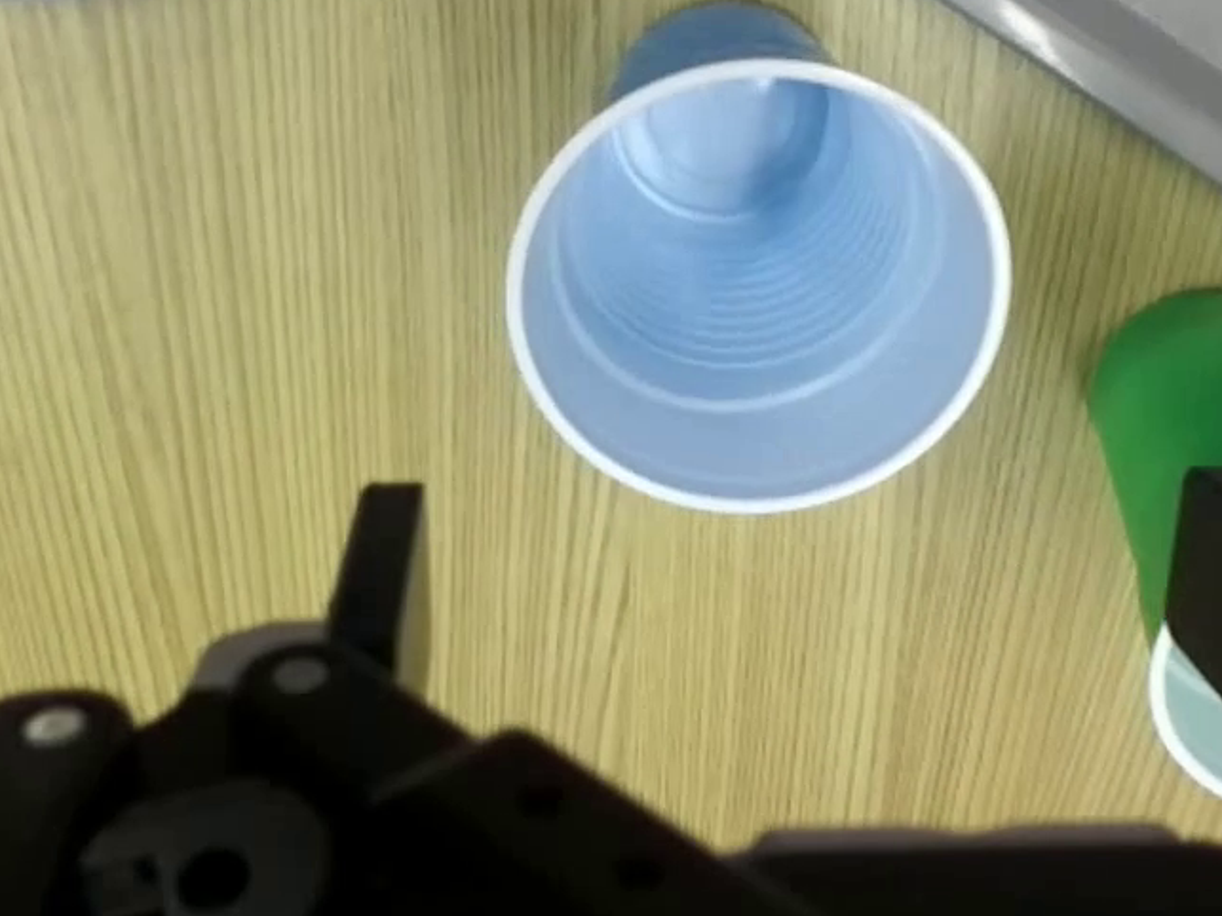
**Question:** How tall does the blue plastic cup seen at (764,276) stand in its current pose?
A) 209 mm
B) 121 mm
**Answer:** B

